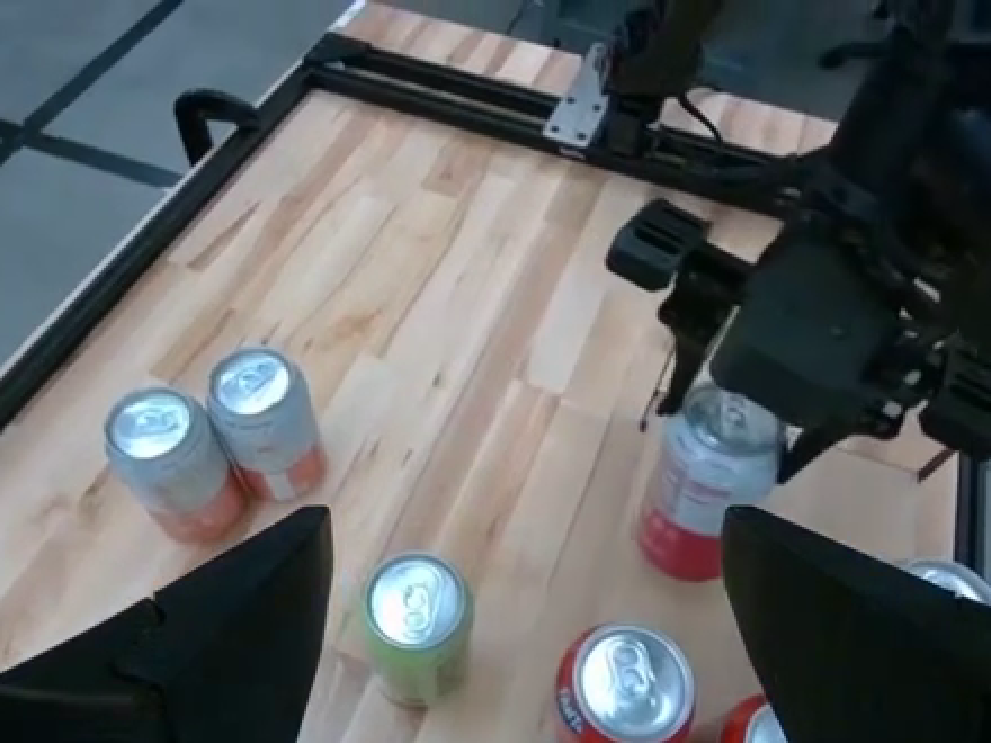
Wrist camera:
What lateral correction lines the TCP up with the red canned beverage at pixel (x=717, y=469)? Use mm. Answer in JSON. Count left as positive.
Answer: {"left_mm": -119}
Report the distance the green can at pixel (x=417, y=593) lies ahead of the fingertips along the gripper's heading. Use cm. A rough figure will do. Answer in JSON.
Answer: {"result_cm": 24}
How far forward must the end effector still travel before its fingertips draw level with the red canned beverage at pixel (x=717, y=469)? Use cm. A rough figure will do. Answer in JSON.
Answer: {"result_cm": 24}
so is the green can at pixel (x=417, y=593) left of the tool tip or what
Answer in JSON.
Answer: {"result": true}
